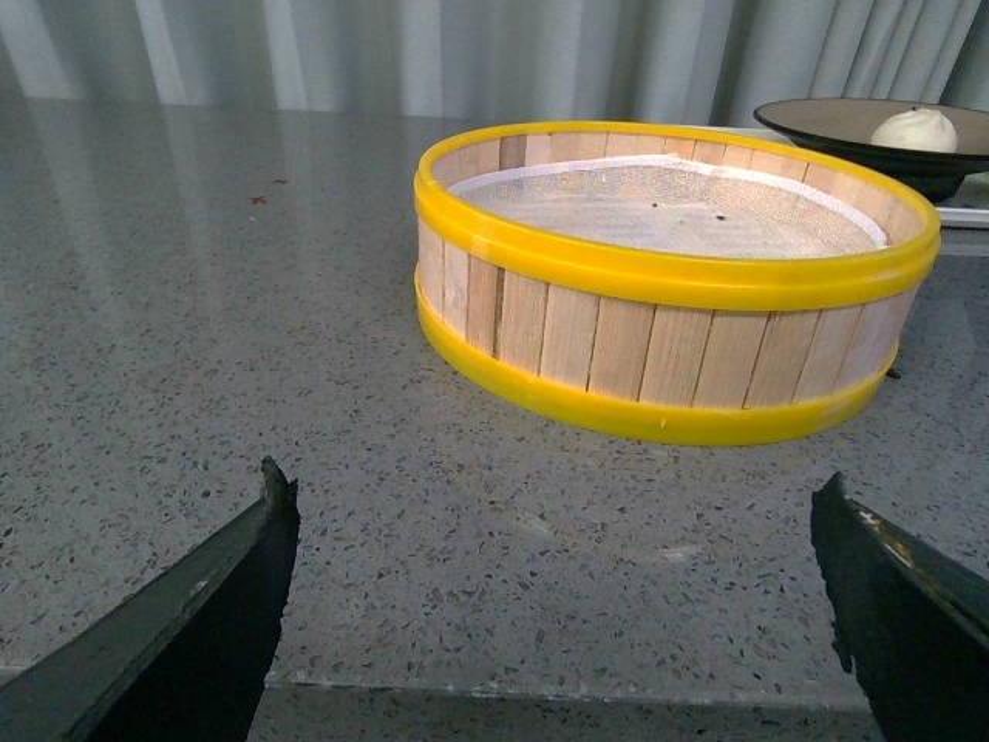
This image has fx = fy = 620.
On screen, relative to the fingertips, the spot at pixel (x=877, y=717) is lower.
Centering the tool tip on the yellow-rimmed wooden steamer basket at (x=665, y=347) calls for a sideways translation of 4.6 cm right.
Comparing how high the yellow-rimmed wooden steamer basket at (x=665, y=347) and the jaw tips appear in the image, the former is higher.
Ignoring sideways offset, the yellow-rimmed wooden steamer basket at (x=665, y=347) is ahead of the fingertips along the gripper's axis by 9.7 cm.
